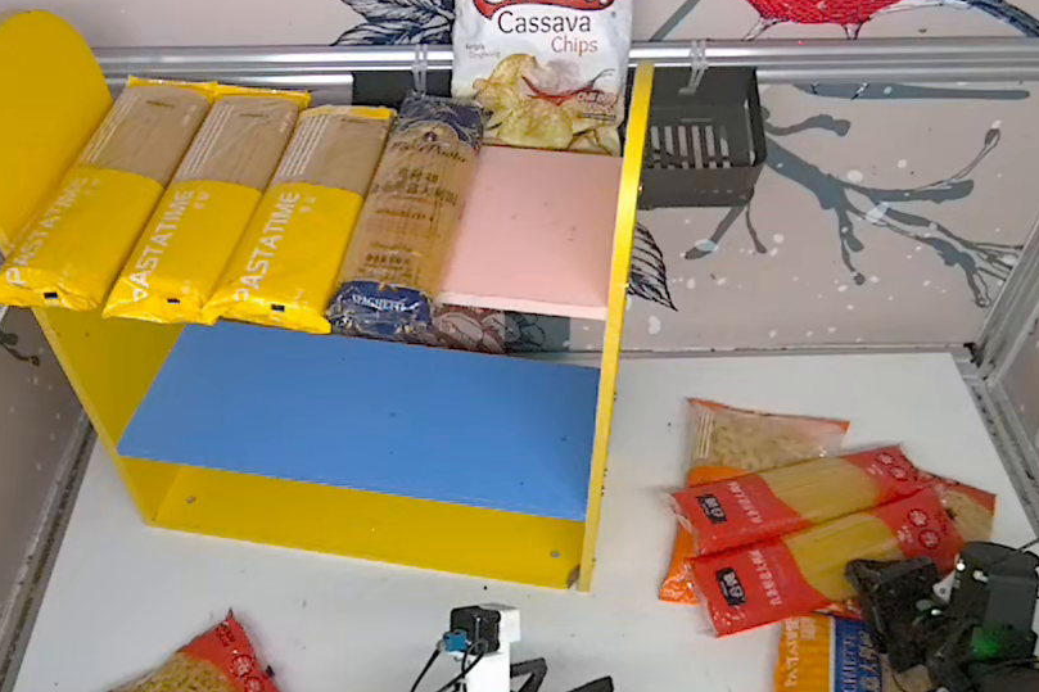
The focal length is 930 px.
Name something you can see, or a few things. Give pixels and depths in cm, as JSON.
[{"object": "blue spaghetti bag", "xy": [420, 203], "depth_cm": 75.0}, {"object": "orange macaroni bag", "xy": [722, 439], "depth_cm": 108.8}, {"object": "yellow pink blue shelf", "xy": [477, 439], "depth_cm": 96.1}]
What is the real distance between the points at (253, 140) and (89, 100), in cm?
17.4
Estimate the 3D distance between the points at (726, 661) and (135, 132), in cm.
75.0
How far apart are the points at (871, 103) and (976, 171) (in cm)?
17.1
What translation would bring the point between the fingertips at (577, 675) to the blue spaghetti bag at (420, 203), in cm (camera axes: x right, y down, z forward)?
-12.8, -38.8, -3.2
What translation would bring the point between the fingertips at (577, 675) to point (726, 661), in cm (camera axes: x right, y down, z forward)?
16.4, 2.7, 16.0
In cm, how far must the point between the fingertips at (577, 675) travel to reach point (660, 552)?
28.2
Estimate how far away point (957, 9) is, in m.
0.936
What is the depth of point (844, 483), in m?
1.031
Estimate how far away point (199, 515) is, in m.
1.078
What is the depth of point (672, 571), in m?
1.002
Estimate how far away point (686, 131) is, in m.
0.966
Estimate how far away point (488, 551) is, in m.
1.023
